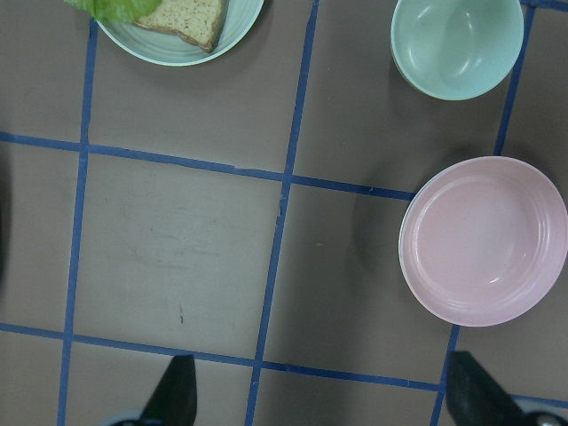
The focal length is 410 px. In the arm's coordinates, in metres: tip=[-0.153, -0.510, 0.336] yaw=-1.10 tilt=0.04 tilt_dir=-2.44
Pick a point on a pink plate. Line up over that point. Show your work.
Pink plate: at (484, 240)
Going straight down, the gripper lands at: (294, 222)
Gap right in the image ~ 0.231 m
Gap up in the image ~ -0.022 m
Image right, in the arm's axes = (cos(yaw), sin(yaw)) = (cos(-1.10), sin(-1.10)) = (0.454, -0.891)
Image up, in the arm's axes = (-sin(yaw), cos(yaw)) = (0.891, 0.454)
Move = gap right * image right + gap up * image up = 0.231 * (0.454, -0.891) + (-0.022) * (0.891, 0.454) = (0.085, -0.216) m
New position = tip + move = (-0.153, -0.510) + (0.085, -0.216) = (-0.068, -0.726) m
Distance to move = sqrt(0.085**2 + (-0.216)**2) = 0.232 m
Lined up before moving (within 0.02 m)? 0.232 >= 0.02, so no
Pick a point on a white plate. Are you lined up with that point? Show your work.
White plate: at (162, 49)
Going straight down, the gripper lands at: (294, 222)
Gap right in the image ~ -0.147 m
Gap up in the image ~ 0.201 m
Image right, in the arm's axes = (cos(yaw), sin(yaw)) = (cos(-1.10), sin(-1.10)) = (0.454, -0.891)
Image up, in the arm's axes = (-sin(yaw), cos(yaw)) = (0.891, 0.454)
Move = gap right * image right + gap up * image up = -0.147 * (0.454, -0.891) + 0.201 * (0.891, 0.454) = (0.112, 0.222) m
New position = tip + move = (-0.153, -0.510) + (0.112, 0.222) = (-0.041, -0.288) m
Distance to move = sqrt(0.112**2 + 0.222**2) = 0.249 m
Lined up (within 0.02 m)? 0.249 >= 0.02, so no
